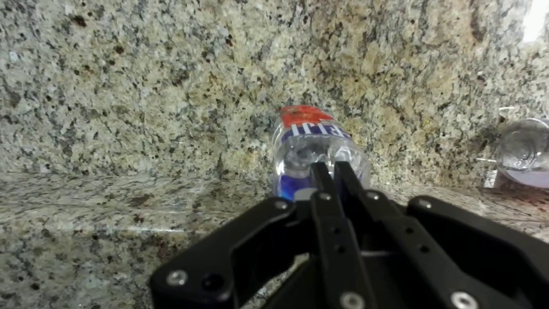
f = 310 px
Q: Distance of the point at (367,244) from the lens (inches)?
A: 4.9 in
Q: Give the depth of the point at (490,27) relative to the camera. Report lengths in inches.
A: 12.1 in
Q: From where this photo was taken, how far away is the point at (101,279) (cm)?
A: 24.9 cm
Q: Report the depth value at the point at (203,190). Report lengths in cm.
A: 31.5 cm
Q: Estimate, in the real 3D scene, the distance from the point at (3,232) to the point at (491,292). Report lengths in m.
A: 0.301 m
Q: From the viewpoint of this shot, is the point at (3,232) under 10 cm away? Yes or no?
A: no
